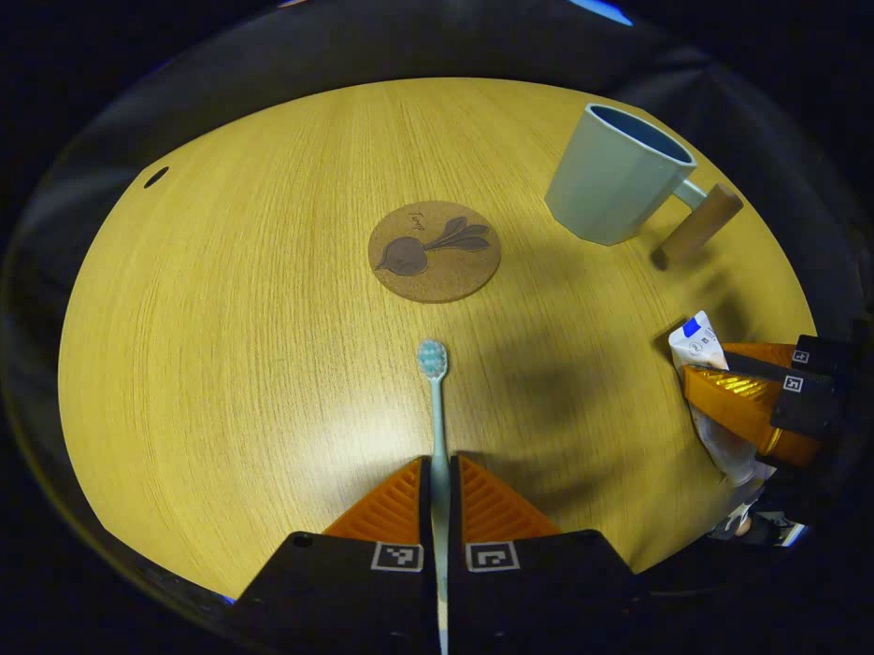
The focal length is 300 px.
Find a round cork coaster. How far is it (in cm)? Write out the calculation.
Location: (431, 244)
Edge pixels: (368, 251), (500, 251)
Apparent size = 500 − 368 = 132 px
Actual size ≈ 7.7 cm
Distance = focal length × actual size / apparent size = 300 × 7.7 / 132 = 17.5 cm
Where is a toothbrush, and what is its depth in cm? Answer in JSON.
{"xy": [431, 351], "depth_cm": 14.4}
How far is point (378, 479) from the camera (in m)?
0.132
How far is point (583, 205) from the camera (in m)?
0.146
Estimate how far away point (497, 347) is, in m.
0.152
